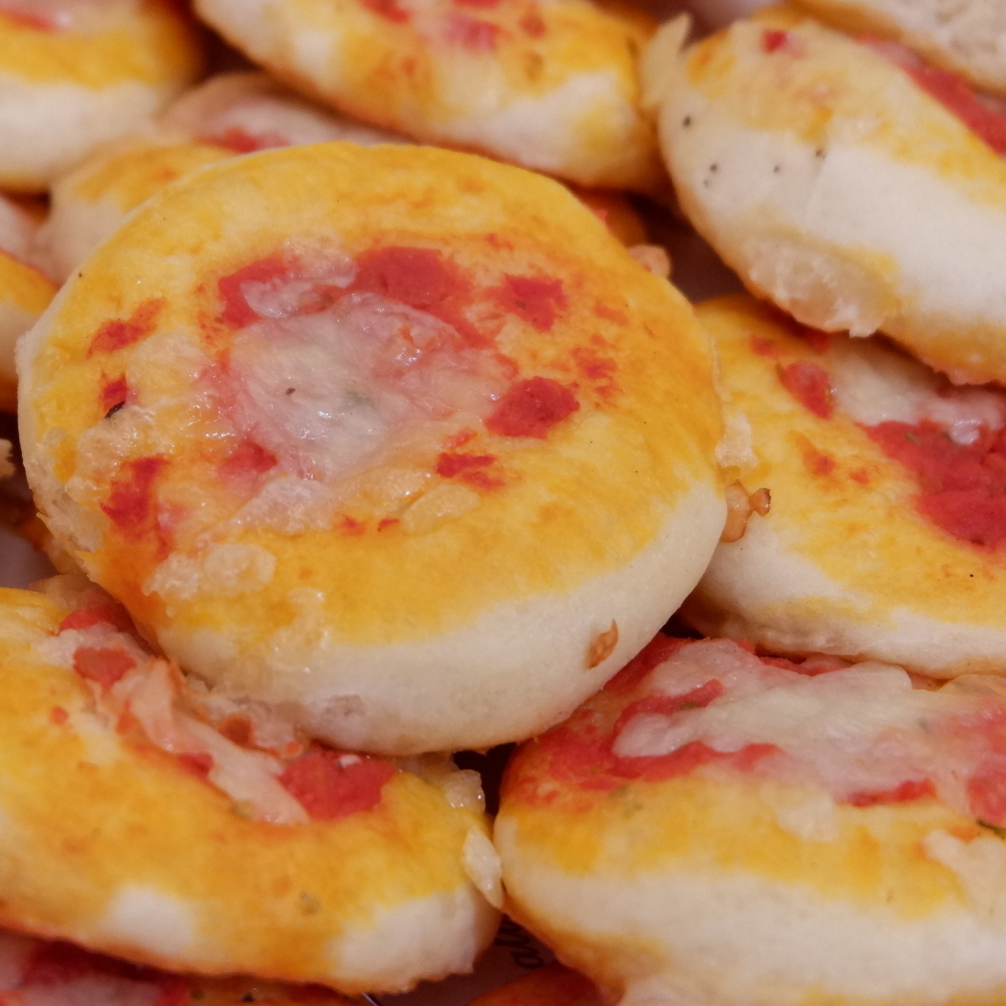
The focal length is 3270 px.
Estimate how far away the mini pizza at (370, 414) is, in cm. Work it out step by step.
Edges: (21, 436), (720, 436)
Physical size ≈ 7.6 cm
Size in the image = 720 - 21 = 699 px
Distance from the camera = focal length × physical size / size in the image = 3270 × 7.6 / 699 = 35.6 cm
